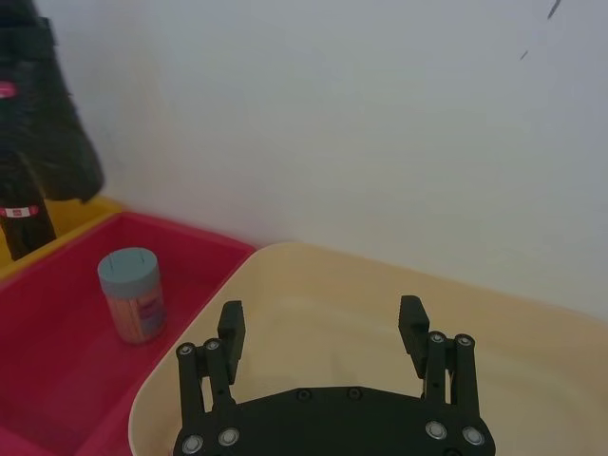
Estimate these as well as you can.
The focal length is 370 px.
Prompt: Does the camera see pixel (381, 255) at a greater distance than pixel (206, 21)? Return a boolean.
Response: True

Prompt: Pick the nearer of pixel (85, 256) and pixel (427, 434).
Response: Pixel (427, 434)

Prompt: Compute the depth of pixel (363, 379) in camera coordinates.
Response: 34 centimetres

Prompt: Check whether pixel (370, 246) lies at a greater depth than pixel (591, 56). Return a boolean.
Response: True

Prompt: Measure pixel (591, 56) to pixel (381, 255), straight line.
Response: 22 centimetres

